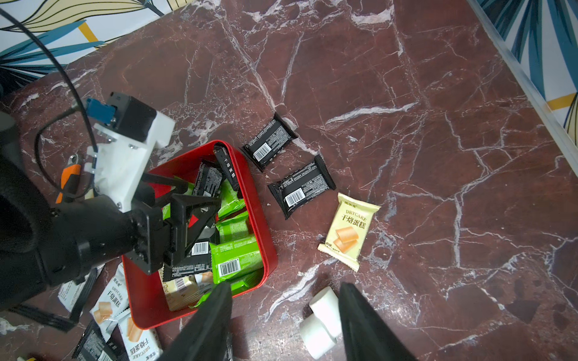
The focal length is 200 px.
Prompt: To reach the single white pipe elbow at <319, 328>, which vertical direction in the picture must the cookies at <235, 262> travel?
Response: down

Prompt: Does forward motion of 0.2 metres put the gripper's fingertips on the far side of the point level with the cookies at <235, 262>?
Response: yep

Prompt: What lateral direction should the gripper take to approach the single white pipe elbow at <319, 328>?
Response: right

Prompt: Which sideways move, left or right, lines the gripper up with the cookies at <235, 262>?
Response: left

